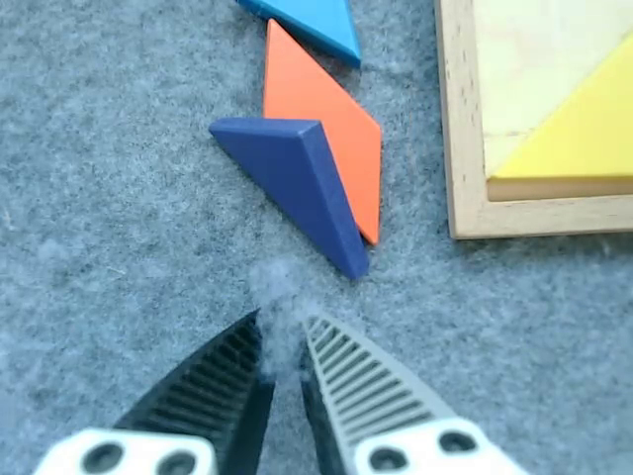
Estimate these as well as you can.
The distance between the camera and the dark blue triangle located at (298, 184) comes out to 12.0 cm.
Of the point at (396, 95) and the point at (338, 196), the one sitting further away is the point at (396, 95).
In the real scene, the dark blue triangle located at (298, 184) and the orange parallelogram located at (346, 136) are separated by 2.3 cm, point to point.
Taking depth into account, the point at (396, 95) and the point at (365, 117) are 1.7 cm apart.
The orange parallelogram located at (346, 136) lies at roughly 13.1 cm from the camera.
Measured from the camera, the point at (33, 141) is 15.1 cm away.
